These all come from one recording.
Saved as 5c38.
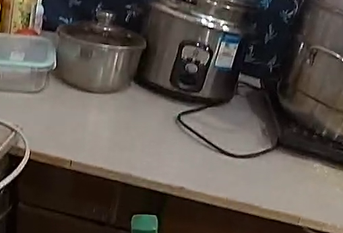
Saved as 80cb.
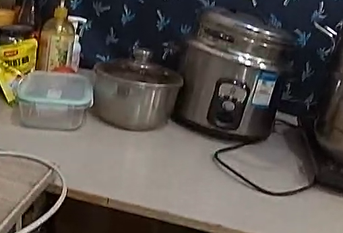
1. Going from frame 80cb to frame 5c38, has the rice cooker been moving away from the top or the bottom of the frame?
the bottom
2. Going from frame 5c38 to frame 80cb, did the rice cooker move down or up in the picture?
down
